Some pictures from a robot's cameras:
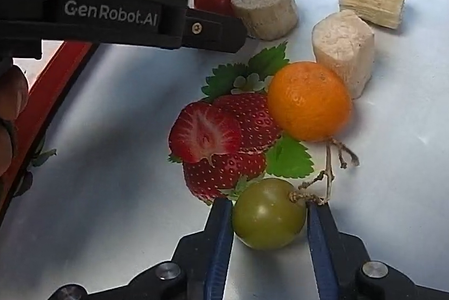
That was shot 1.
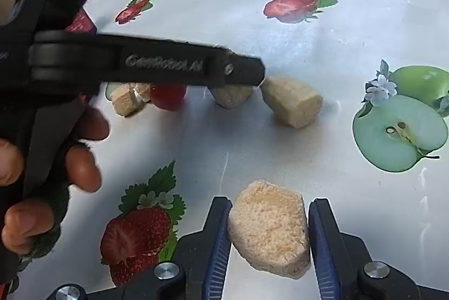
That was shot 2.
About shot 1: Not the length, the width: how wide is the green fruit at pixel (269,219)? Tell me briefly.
roughly 2.6 cm

